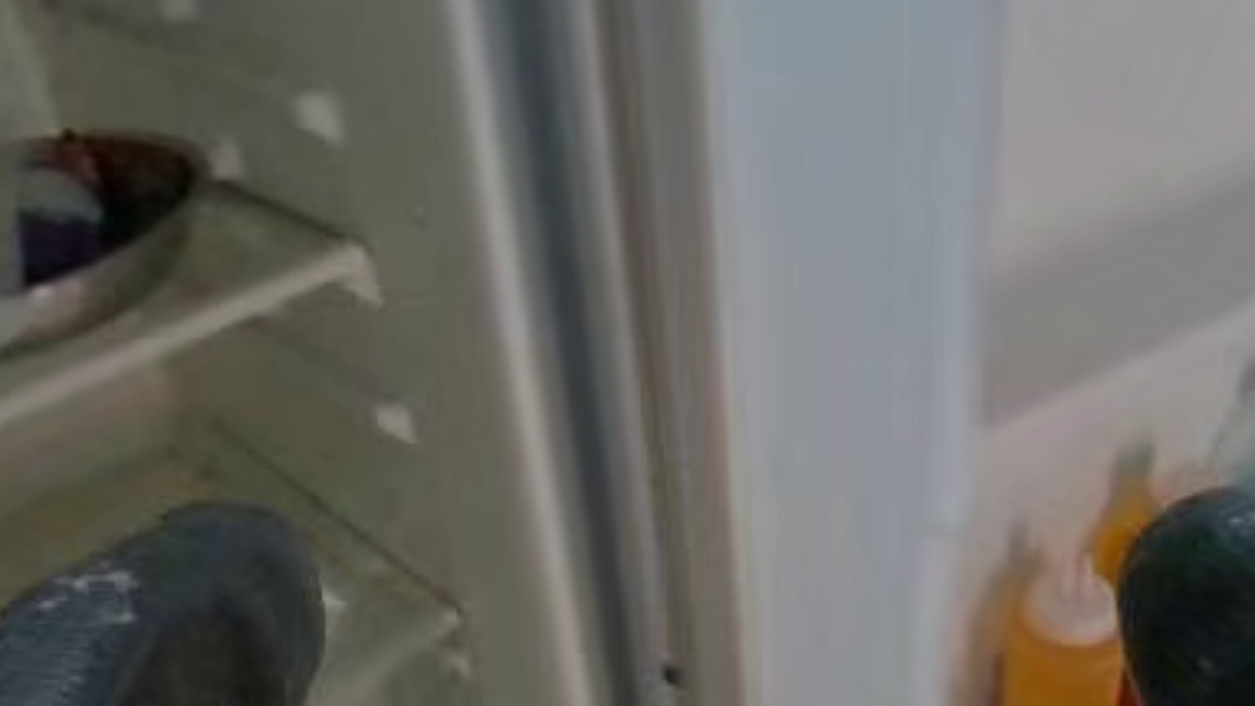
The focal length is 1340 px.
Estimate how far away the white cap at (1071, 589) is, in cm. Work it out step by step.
True size: about 4.2 cm
Endpoints: (1071, 553), (1071, 645)
Apparent size = 645 - 553 = 92 px
Depth = focal length * true size / apparent size = 1340 * 4.2 / 92 = 61.2 cm
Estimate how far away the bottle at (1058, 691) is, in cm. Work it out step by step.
True size: about 4.9 cm
Endpoints: (1003, 686), (1115, 697)
Apparent size = sqrt((1115 - 1003)^2 + (697 - 686)^2) = 113 px
Depth = focal length * true size / apparent size = 1340 * 4.9 / 113 = 58.1 cm
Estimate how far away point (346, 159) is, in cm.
45.8
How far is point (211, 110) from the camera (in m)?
0.505
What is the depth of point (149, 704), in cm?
6.9
